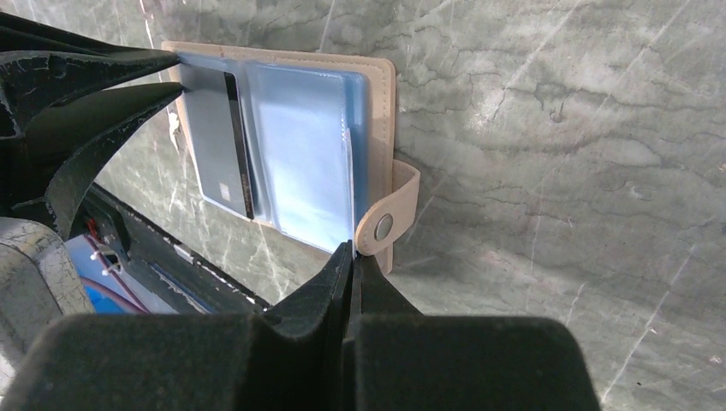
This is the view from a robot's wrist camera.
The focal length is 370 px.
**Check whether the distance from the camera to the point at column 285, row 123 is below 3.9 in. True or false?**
False

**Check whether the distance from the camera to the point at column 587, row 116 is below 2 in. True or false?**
False

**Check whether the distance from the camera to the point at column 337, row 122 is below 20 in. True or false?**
True

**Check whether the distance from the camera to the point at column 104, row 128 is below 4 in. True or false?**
False

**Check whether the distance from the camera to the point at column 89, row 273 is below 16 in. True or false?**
False

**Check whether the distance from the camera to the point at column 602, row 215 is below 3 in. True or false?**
False

